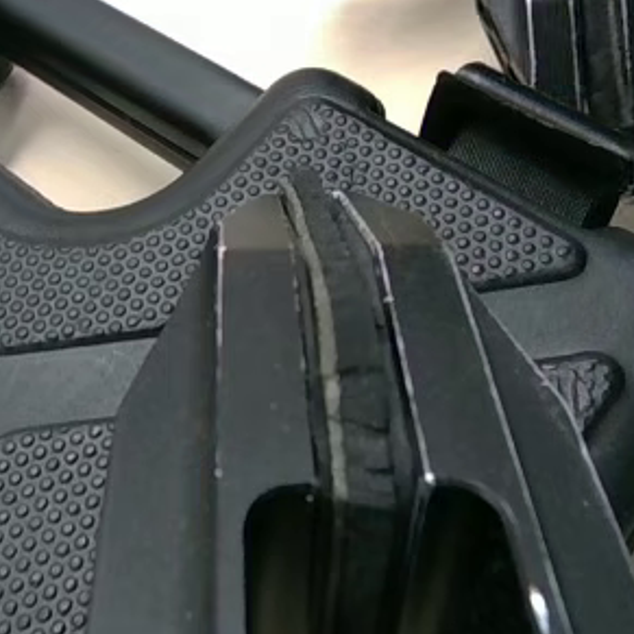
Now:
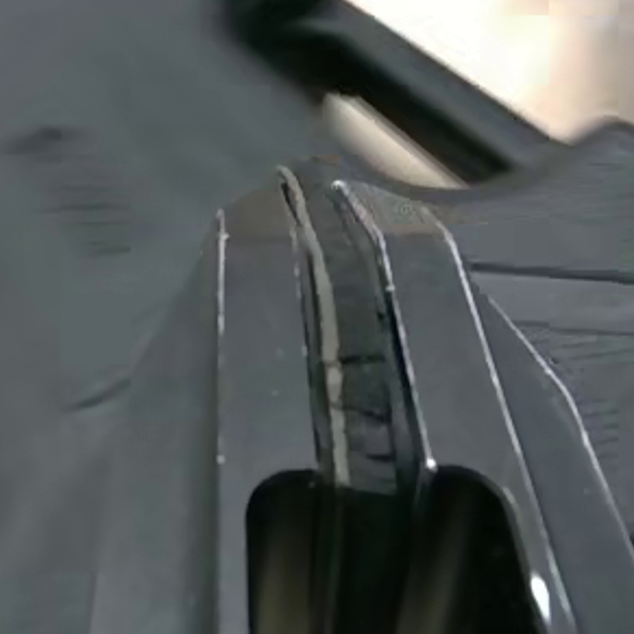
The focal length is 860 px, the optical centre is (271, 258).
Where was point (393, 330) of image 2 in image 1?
on the gripper
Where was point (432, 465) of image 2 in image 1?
on the gripper
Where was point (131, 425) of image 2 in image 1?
on the gripper
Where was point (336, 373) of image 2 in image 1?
on the gripper
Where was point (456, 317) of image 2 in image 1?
on the gripper
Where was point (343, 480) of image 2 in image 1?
on the gripper
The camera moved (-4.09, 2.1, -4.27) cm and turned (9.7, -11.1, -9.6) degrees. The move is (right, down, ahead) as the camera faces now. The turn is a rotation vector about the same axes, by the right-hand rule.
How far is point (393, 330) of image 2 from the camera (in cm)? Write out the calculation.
Match in image 1: it moves with the camera, so can't triangulate
Depth by eye ≈ 6.5 cm
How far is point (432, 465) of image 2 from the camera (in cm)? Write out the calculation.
Match in image 1: it moves with the camera, so can't triangulate
Depth by eye ≈ 5.6 cm
